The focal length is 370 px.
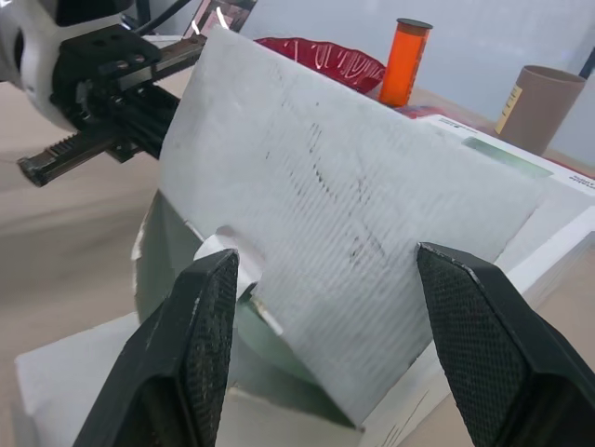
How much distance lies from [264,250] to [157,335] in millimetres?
67

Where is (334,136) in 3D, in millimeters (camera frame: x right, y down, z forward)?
(12, -30, 119)

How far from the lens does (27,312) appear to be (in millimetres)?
214

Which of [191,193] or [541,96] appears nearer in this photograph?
[191,193]

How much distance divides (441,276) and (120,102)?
173 millimetres

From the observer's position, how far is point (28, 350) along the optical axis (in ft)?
0.64

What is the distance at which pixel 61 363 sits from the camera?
0.632ft

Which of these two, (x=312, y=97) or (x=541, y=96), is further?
(x=541, y=96)

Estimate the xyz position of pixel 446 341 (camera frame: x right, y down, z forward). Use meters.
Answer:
(0.035, 0.026, 0.085)

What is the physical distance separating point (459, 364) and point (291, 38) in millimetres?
688

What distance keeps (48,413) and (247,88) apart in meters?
0.18

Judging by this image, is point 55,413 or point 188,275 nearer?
point 188,275

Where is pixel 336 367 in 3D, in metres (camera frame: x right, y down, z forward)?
(0.011, 0.041, 0.109)

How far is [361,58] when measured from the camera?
66.4 centimetres

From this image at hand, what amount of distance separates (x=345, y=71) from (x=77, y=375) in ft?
2.12

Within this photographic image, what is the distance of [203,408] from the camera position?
0.220 ft

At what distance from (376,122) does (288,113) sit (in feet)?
0.11

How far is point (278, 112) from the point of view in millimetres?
132

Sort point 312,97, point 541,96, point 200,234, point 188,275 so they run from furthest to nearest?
point 541,96
point 200,234
point 312,97
point 188,275

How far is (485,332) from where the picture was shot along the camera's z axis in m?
0.07

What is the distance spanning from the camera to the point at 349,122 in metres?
0.12

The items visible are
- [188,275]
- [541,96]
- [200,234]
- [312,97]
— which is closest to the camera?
[188,275]

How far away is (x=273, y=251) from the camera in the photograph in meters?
0.13
